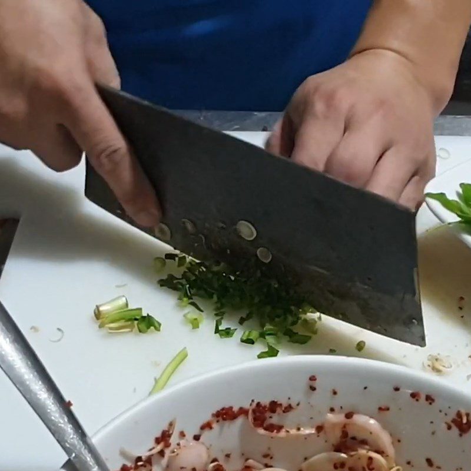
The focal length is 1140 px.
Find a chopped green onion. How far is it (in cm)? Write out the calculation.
Location: (169, 371)
Opposite edges: (149, 395), (186, 348)
Apparent span = sqrt((186 - 149)^2 + (395 - 348)^2) = 60 px
Actual span: about 3.4 cm
Distance = focal length * actual span / apparent span = 1140 * 3.4 / 60 = 64.6 cm
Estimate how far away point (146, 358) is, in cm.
67.8
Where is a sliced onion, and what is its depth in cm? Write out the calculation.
Location: (282, 431)
Opposite edges: (248, 421), (318, 434)
Apparent span = sqrt((318 - 248)^2 + (434 - 421)^2) = 71 px
Actual span: about 3.7 cm
Distance = focal length * actual span / apparent span = 1140 * 3.7 / 71 = 59.4 cm
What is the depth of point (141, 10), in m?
0.859
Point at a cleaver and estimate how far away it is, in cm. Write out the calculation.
Location: (274, 218)
Opposite edges: (99, 93), (420, 300)
Apparent span = sqrt((420 - 99)^2 + (300 - 93)^2) = 382 px
Actual span: about 22.1 cm
Distance = focal length * actual span / apparent span = 1140 * 22.1 / 382 = 66.0 cm
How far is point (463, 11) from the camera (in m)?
0.771
